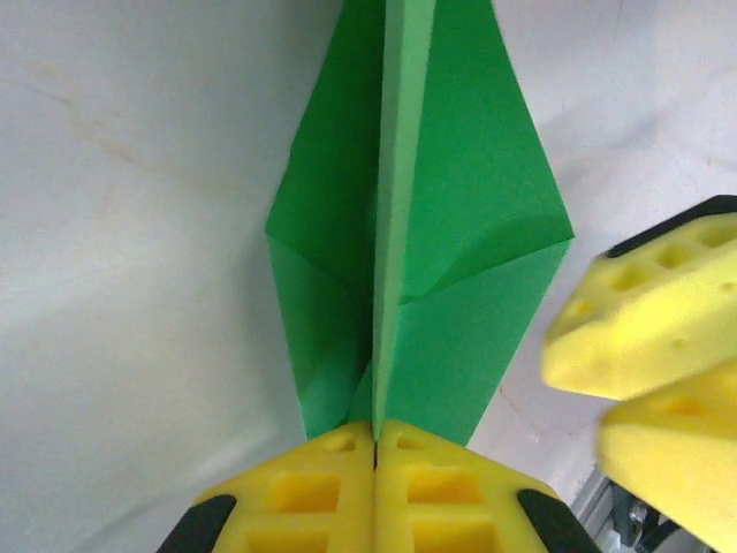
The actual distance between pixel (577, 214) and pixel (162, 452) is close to 7 in.
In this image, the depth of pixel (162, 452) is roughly 4 in.
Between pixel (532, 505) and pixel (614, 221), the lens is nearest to pixel (532, 505).
